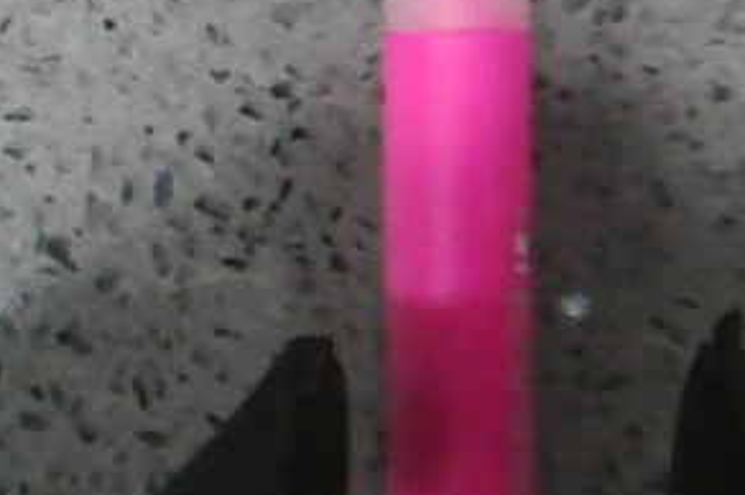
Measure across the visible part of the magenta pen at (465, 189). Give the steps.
Actual size ≈ 1.4 cm
Endpoints: (384, 190), (532, 189)
Size in pixels = √((532 - 384)² + (190 - 189)²) = 148 px
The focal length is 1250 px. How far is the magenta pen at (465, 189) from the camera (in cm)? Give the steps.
Distance = focal length × actual size / size in pixels = 1250 × 1.4 / 148 = 11.8 cm
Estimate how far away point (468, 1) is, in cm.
11.8
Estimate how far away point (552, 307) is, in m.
0.140
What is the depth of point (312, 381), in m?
0.101
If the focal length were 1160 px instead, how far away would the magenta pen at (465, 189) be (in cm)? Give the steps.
Distance = focal length × actual size / size in pixels = 1160 × 1.4 / 148 = 11.0 cm
